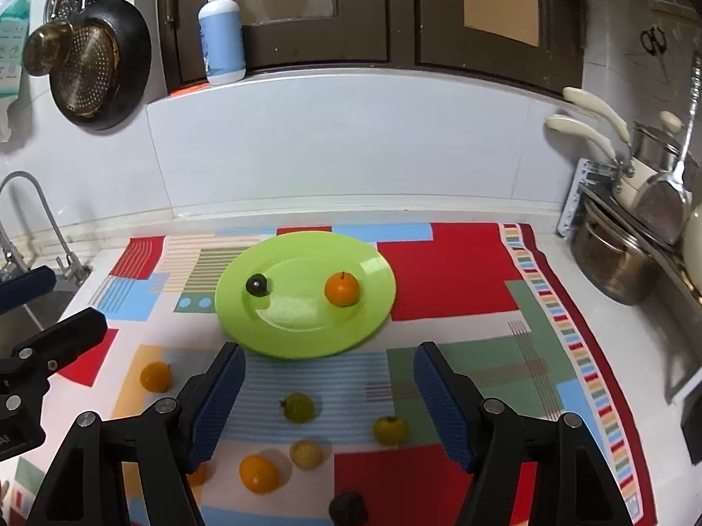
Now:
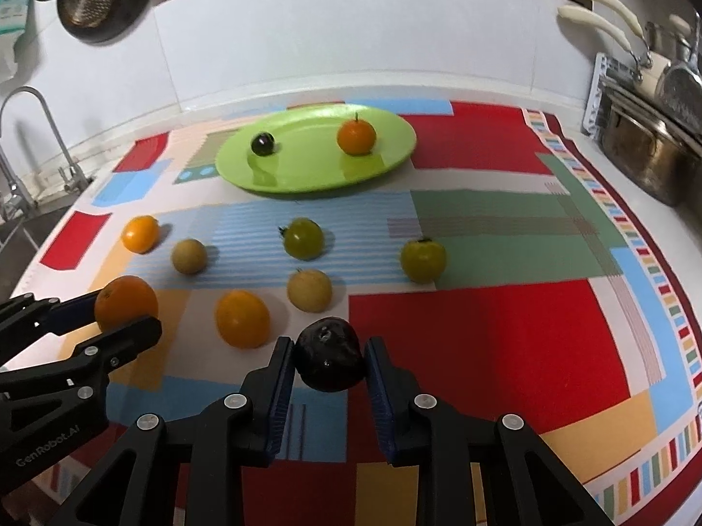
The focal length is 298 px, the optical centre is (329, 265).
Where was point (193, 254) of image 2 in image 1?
hidden
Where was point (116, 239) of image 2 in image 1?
[128, 368]
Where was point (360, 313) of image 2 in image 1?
[343, 471]
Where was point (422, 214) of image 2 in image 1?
[394, 377]
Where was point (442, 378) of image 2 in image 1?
[398, 512]
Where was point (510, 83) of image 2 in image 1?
[491, 198]
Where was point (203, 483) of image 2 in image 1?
on the gripper
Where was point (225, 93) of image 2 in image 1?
[217, 206]
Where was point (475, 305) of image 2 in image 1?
[428, 459]
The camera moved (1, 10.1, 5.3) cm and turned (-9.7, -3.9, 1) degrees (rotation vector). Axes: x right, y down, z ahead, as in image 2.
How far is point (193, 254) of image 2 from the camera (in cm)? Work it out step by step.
Same point in image 1: hidden, so can't triangulate
Depth by eye ~ 19.8 cm
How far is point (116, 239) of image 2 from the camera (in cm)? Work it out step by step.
Same point in image 1: (128, 368)
Lens distortion: too large to triangulate
Depth by eye ~ 25.7 cm
